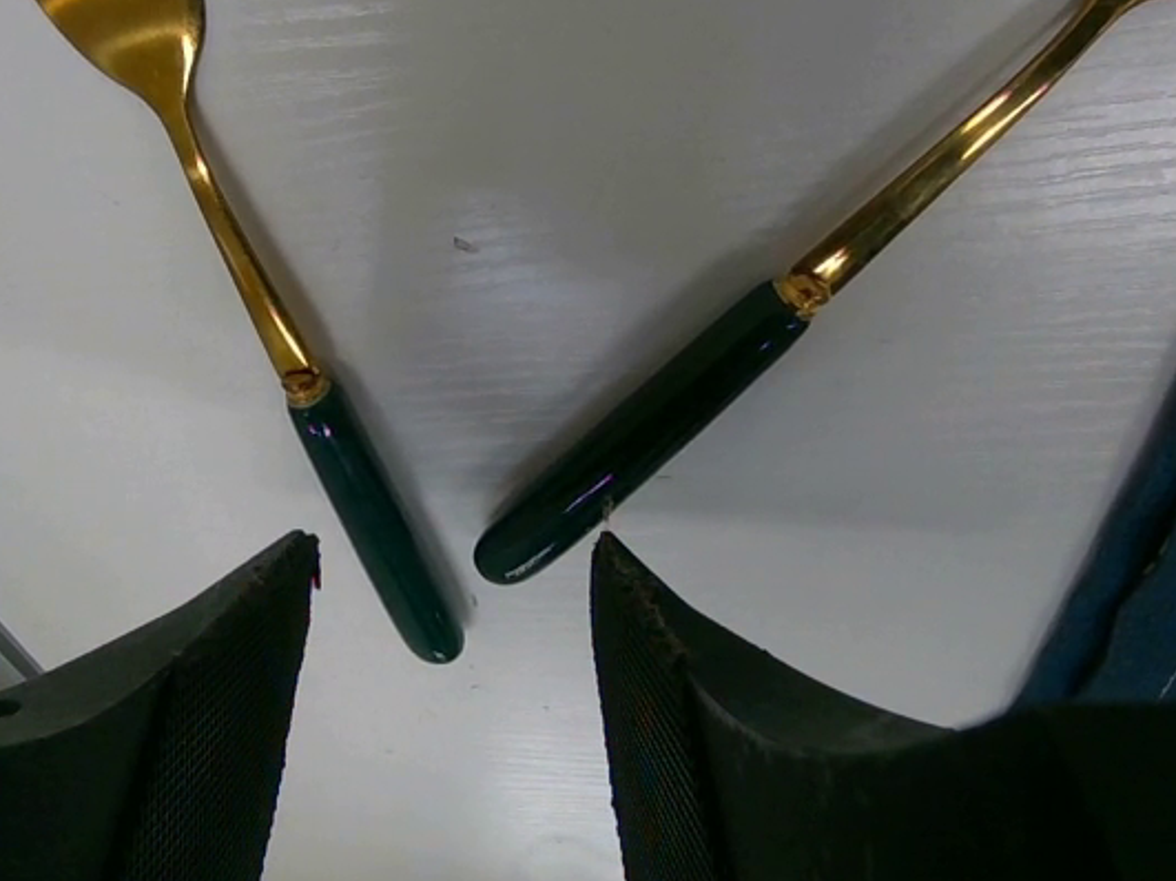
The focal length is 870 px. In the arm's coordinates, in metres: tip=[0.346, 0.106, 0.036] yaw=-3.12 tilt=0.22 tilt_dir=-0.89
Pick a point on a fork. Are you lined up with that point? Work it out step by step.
Fork: pixel (129, 9)
Spot straight below the gripper: (467, 452)
Gap right in the image ≈ -0.044 m
Gap up in the image ≈ 0.080 m
Image right, in the arm's axes = (cos(yaw), sin(yaw)) = (cos(-3.12), sin(-3.12)) = (-1.000, -0.022)
Image up, in the arm's axes = (-sin(yaw), cos(yaw)) = (0.022, -1.000)
Move = gap right × image right + gap up × image up = -0.044 × (-1.000, -0.022) + 0.080 × (0.022, -1.000) = (0.046, -0.079) m
Target = tip + move = (0.346, 0.106) + (0.046, -0.079) = (0.392, 0.027) m
Distance to move = √(0.046² + (-0.079)²) = 0.091 m
Lined up (within 0.02 m)? 0.091 ≥ 0.02, so no
